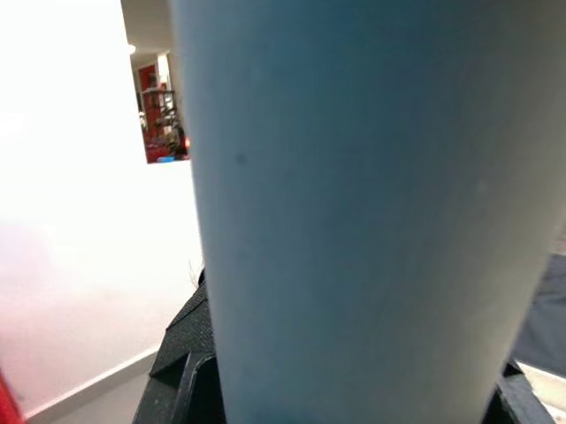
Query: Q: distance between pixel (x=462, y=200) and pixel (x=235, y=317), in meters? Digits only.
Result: 0.041
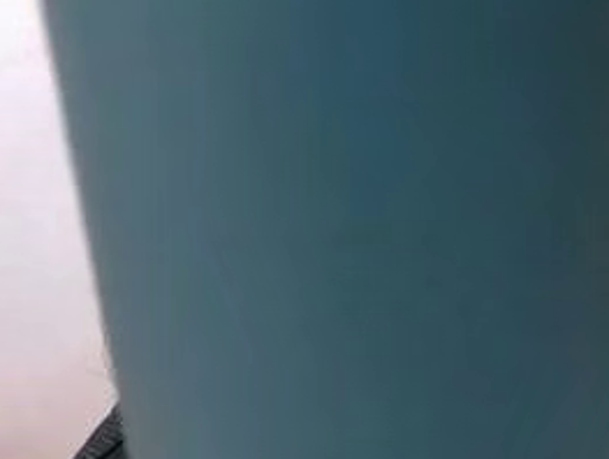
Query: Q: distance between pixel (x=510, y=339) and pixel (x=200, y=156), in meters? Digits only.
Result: 0.018
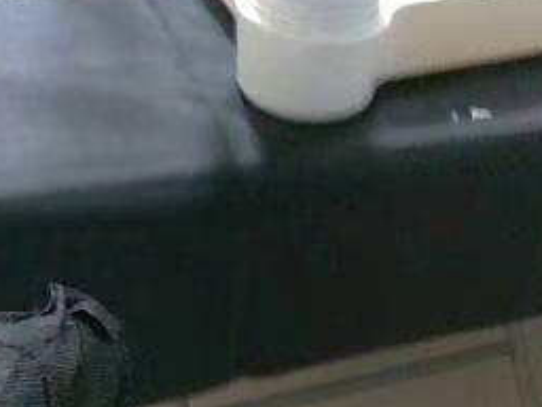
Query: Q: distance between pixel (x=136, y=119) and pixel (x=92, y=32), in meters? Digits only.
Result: 0.060
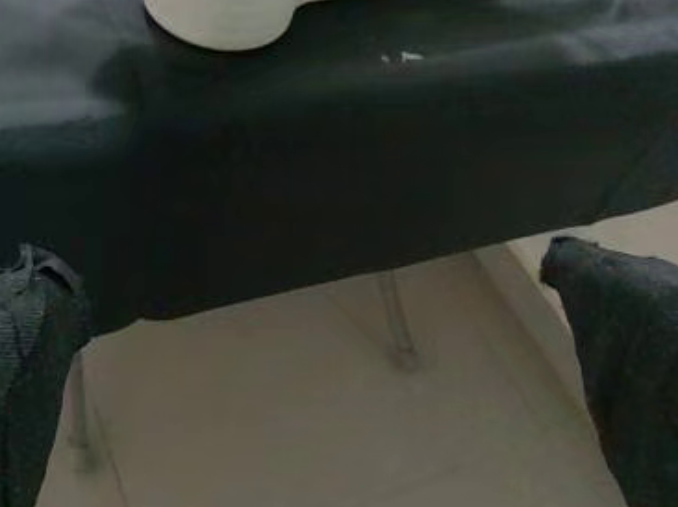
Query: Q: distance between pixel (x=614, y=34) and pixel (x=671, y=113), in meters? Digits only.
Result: 0.060
